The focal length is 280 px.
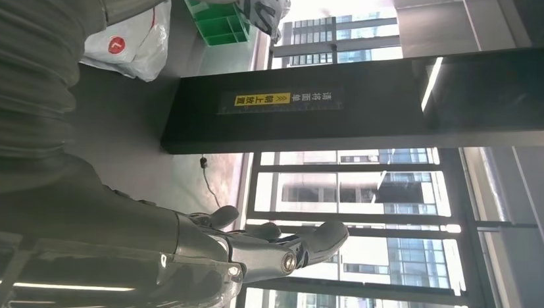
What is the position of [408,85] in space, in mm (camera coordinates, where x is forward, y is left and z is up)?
(390, -188, 94)

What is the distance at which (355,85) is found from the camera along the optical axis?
0.409 metres

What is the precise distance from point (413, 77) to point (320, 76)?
0.128m

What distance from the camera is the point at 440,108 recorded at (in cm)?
36.3

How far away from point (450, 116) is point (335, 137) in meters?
0.143

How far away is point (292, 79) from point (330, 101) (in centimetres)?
7.5

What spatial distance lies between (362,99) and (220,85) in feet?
0.742

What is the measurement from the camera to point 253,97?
438mm

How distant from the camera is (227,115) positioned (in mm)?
432

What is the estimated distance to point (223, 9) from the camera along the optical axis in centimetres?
56.6

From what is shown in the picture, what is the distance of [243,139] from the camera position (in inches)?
15.91

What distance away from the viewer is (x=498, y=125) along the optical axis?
13.20 inches

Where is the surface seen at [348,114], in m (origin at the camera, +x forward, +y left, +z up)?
(0.388, -0.104, 0.054)

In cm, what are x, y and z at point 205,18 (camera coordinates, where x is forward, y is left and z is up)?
(57.7, 13.5, 27.7)

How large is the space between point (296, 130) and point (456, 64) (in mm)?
236

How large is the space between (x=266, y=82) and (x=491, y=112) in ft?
0.982

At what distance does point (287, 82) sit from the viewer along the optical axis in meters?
0.437

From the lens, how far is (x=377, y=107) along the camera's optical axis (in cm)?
38.4
